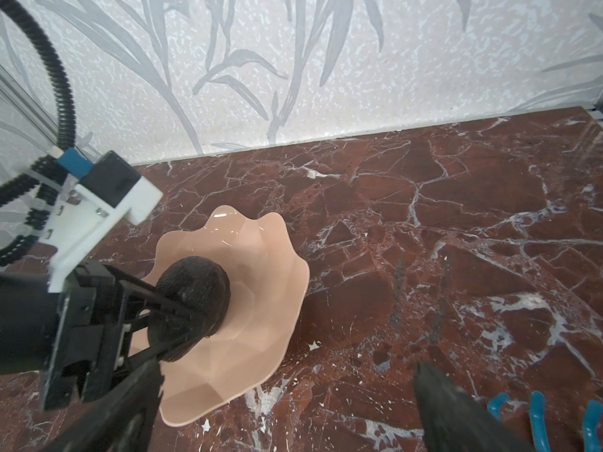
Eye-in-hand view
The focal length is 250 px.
For this image, determine the depth of the spot at pixel (557, 138). About 420 mm
For this image, determine the depth of the spot at pixel (515, 429). About 231 mm
For this image, determine the depth of the spot at pixel (249, 145). About 629 mm
For this image, determine the depth of the spot at pixel (527, 305). About 288 mm
For this image, determine the depth of the spot at pixel (461, 86). About 488 mm
For this image, determine the depth of the spot at pixel (205, 41). About 475 mm
Guess how far the spot at pixel (511, 228) is from the lens. About 345 mm
distance the spot at pixel (515, 429) and the spot at pixel (249, 145) About 617 mm
